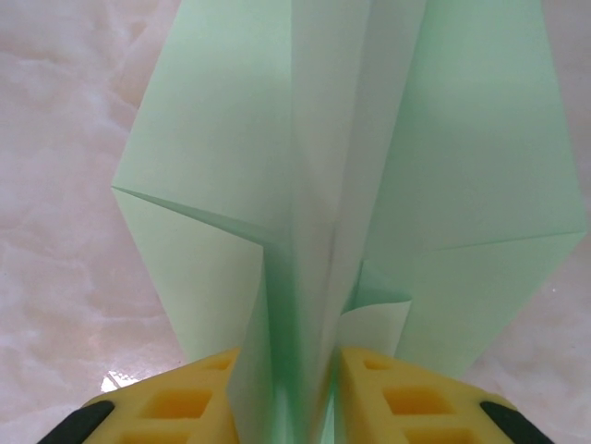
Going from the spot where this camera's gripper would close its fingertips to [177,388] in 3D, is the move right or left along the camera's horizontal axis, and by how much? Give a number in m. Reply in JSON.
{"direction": "left", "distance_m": 0.023}

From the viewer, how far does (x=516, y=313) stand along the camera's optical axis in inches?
4.02

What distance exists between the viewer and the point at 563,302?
10.5cm

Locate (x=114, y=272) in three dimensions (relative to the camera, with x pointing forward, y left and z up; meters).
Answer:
(0.105, 0.053, -0.014)

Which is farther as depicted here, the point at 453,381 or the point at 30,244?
the point at 30,244

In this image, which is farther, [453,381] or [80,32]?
[80,32]

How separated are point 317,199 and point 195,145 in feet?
0.119

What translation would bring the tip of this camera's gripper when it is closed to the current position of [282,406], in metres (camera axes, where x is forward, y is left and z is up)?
(0.001, 0.004, -0.012)

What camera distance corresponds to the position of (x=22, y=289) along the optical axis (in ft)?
0.348

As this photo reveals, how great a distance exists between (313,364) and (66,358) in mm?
75

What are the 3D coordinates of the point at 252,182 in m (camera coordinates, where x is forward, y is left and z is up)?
(0.098, 0.012, 0.012)

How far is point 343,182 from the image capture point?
3.86 inches

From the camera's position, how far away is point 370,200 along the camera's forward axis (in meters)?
0.099

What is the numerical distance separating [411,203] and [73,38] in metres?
0.104

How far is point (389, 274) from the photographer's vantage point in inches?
3.86

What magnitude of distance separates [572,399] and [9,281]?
17.0 centimetres

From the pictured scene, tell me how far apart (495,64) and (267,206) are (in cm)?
7.4

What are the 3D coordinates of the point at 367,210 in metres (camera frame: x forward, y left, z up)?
(0.099, -0.020, 0.004)

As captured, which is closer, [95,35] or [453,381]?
[453,381]

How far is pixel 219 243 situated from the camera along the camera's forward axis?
97 millimetres

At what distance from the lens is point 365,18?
9.8cm

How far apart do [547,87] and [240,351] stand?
0.354 ft

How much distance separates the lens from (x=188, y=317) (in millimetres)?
99

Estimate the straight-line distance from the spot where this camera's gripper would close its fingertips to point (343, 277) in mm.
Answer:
25
